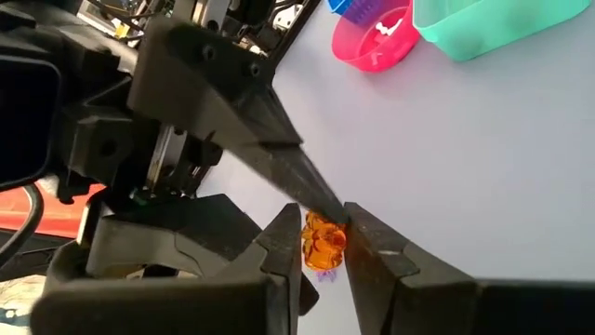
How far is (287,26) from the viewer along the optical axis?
614 millimetres

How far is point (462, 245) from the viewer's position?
0.807 feet

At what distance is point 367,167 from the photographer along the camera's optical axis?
1.149 ft

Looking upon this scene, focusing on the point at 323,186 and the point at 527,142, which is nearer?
the point at 323,186

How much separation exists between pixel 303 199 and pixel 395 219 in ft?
0.752

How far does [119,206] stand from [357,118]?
0.316 metres

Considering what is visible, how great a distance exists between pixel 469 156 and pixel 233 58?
237mm

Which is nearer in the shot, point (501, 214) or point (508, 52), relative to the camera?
point (501, 214)

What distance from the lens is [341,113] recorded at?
1.381ft

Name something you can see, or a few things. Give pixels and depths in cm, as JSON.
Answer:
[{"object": "small orange Halloween decoration", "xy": [323, 244], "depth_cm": 9.8}]

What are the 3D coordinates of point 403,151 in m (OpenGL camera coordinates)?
(0.113, 0.018, -0.322)

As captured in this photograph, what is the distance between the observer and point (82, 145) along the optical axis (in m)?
0.107

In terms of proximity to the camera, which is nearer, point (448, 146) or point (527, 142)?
point (527, 142)

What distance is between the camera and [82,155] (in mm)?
108

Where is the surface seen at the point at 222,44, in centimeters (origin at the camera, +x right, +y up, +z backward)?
(-2.6, 4.3, -10.6)

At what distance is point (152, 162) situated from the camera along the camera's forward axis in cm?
13.2

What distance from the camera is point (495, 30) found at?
26.1 centimetres

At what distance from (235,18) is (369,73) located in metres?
0.300
